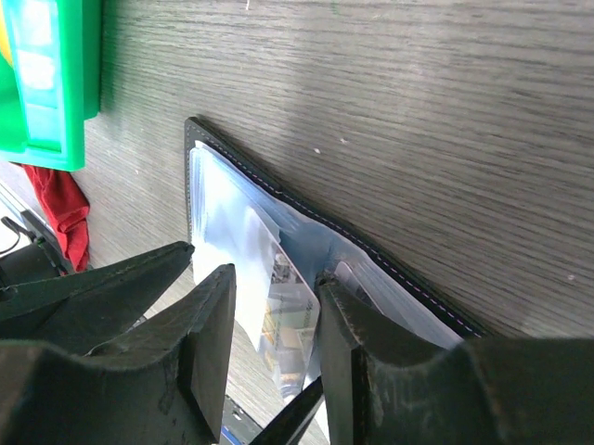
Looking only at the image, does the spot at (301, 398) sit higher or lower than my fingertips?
lower
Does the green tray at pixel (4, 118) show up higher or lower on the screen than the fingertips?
higher
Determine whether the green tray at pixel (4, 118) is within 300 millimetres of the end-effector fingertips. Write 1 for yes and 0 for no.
1
